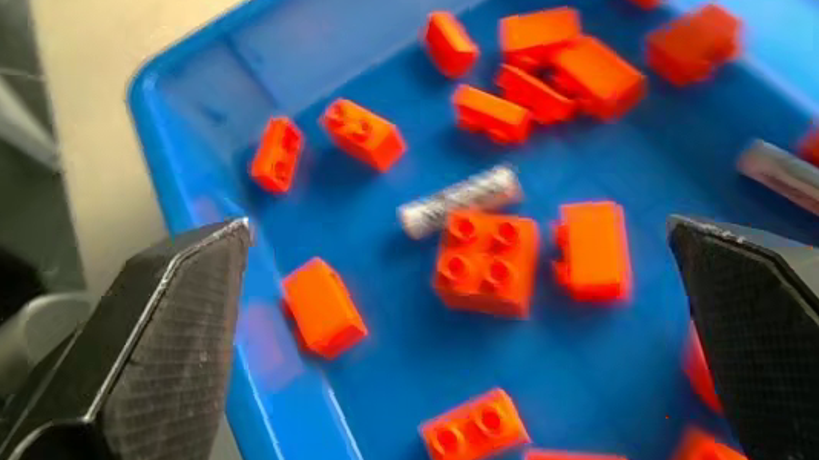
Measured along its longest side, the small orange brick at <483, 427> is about 0.030 metres.
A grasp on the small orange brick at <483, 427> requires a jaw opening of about 0.017 metres.
